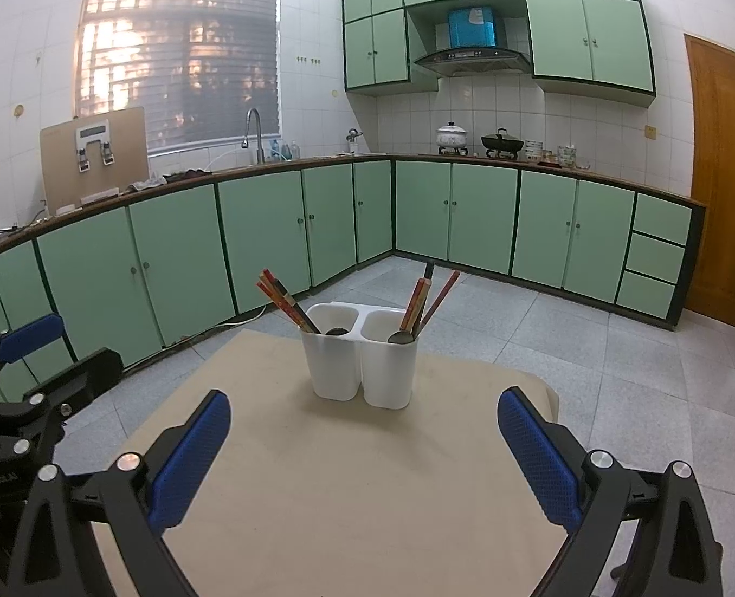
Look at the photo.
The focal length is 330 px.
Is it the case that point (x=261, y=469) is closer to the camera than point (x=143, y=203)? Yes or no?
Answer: Yes.
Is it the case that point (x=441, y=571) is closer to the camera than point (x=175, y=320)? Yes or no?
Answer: Yes.
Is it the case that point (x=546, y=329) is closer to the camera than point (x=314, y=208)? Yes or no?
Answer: Yes.
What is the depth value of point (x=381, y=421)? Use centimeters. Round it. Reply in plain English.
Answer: The depth is 43 centimeters.
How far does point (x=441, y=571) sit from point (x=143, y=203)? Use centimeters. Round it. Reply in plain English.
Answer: It comes to 147 centimeters.
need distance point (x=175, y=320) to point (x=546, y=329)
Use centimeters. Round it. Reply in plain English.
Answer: Just about 182 centimeters.
